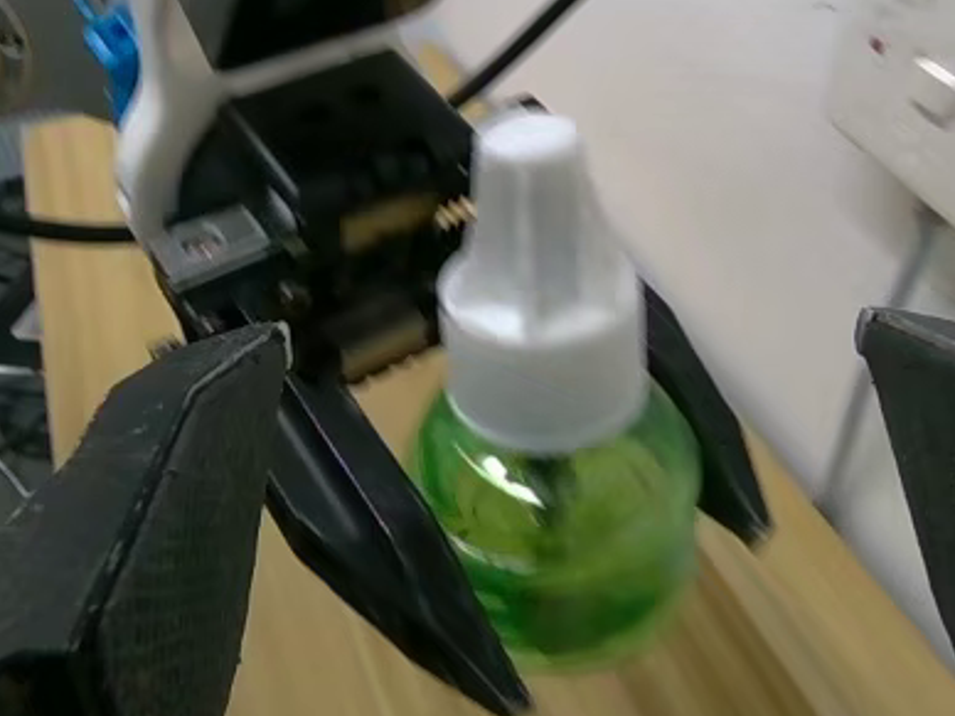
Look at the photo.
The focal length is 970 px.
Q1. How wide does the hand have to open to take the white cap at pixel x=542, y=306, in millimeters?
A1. Around 26 millimeters.

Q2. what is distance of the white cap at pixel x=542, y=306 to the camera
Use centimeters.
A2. Around 12.1 centimeters.

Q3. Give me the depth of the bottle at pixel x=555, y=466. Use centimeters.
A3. Around 13.1 centimeters.

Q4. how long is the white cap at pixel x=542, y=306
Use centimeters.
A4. Around 4.6 centimeters.

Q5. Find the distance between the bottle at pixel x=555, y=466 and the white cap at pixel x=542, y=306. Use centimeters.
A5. Around 2.5 centimeters.

